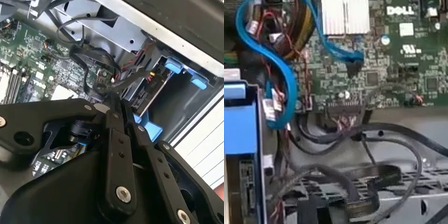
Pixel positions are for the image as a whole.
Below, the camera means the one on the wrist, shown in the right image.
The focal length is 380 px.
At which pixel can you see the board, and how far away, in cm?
[444, 47], 37.9 cm

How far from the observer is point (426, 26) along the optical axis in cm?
37.4

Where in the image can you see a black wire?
(388, 176)

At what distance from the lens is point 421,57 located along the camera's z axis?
1.227 ft

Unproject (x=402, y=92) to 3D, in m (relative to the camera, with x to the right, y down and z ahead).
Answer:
(0.062, -0.018, 0.371)

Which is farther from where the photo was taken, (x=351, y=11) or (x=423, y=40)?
(x=423, y=40)

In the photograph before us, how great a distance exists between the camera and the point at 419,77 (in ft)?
1.229

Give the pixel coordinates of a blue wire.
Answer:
[264, 50]

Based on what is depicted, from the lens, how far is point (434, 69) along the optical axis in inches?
14.88

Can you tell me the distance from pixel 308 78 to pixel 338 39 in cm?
4.4

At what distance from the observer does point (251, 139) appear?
8.18 inches

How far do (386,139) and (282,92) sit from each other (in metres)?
0.128

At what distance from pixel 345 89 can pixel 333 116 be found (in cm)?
2.9

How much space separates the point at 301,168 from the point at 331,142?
4.3 cm

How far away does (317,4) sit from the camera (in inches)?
13.70

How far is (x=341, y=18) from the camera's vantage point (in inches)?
13.72

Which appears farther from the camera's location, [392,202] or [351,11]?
[351,11]

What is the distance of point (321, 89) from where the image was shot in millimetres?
352

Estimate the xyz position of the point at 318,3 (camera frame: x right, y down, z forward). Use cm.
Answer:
(-1.6, -10.0, 34.8)
